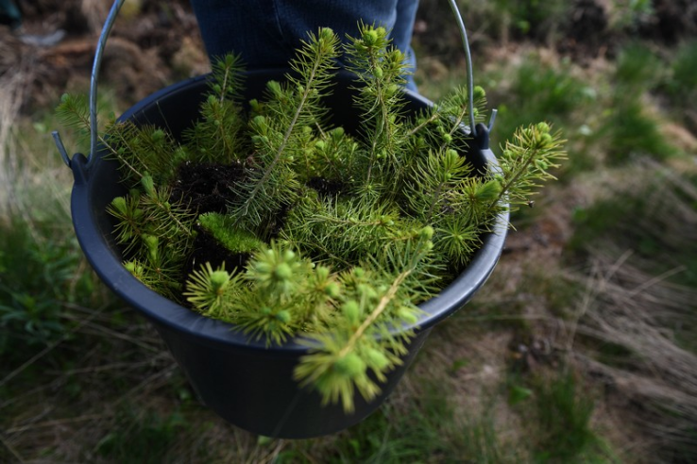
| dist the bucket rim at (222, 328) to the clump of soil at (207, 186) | 15.1 cm |
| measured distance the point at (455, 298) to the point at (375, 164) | 14.1 cm |
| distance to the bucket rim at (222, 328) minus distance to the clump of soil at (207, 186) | -10.7 cm |
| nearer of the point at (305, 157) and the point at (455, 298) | the point at (455, 298) |
